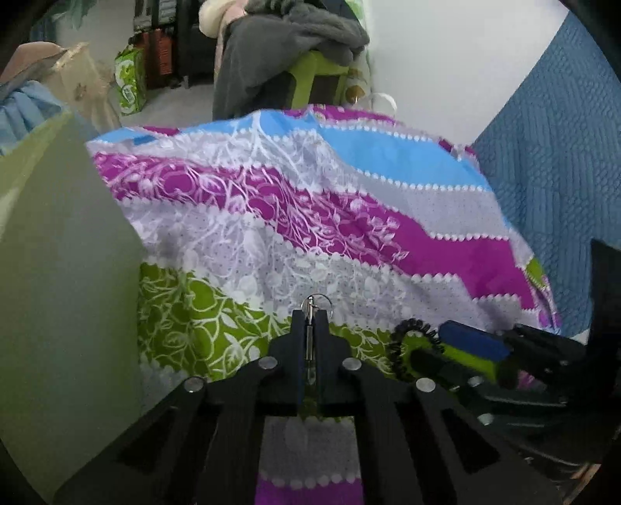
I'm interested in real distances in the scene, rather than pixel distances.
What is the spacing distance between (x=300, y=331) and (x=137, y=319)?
9.9cm

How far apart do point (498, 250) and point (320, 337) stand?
20.8cm

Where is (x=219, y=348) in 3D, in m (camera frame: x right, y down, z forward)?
(-0.042, 0.044, 0.104)

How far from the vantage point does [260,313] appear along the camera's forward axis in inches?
5.22

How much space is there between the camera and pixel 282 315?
0.458ft

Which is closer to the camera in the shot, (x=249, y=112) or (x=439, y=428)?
(x=439, y=428)

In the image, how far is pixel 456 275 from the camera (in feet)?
0.577

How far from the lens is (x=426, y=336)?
15.6 cm

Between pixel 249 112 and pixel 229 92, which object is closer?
pixel 229 92

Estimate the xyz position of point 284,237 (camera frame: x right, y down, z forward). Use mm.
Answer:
(-15, -13, 158)

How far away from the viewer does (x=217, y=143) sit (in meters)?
0.187

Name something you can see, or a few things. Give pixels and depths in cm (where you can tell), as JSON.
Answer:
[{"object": "coil", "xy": [406, 328], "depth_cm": 15.5}, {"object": "ring", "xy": [313, 305]}, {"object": "blue quilted cushion", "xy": [555, 163]}, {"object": "patterned bedspread", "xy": [349, 241], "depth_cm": 17.4}]

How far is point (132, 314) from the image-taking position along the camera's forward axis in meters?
0.107

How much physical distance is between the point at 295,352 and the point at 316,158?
0.156 meters

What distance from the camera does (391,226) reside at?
0.578ft

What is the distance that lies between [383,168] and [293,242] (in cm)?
13.9

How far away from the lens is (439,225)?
0.215m

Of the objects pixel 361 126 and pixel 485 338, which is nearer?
pixel 485 338
